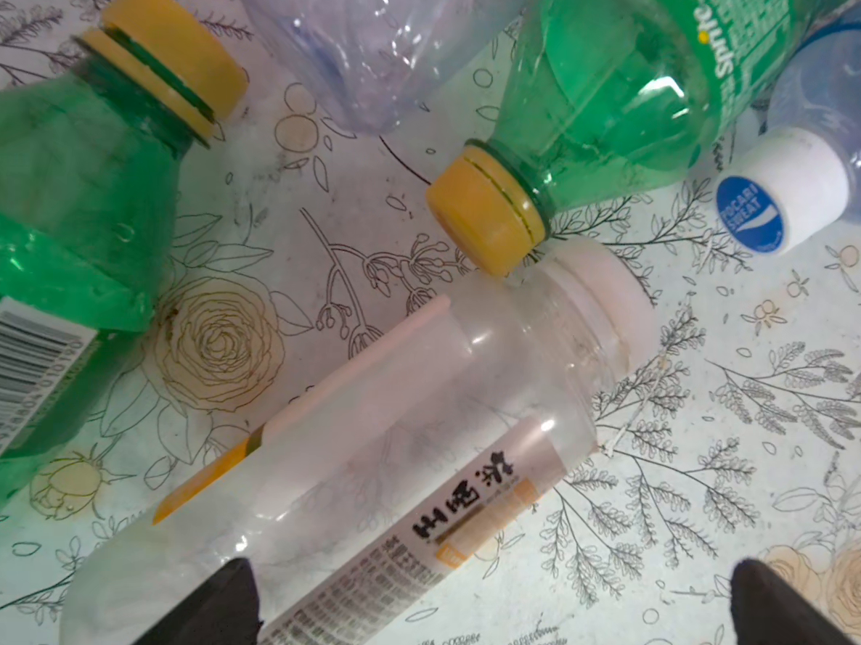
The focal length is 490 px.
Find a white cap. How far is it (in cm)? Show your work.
Location: (786, 191)
Opposite edges: (752, 146), (810, 235)
Span in the image = sqrt((810 - 752)^2 + (235 - 146)^2) = 106 px
True span: about 2.9 cm
Depth = focal length * true span / span in the image = 490 * 2.9 / 106 = 13.4 cm
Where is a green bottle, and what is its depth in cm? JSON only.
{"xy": [674, 16], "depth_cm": 10.9}
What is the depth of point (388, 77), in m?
0.12
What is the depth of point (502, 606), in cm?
17.1
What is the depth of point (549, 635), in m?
0.17
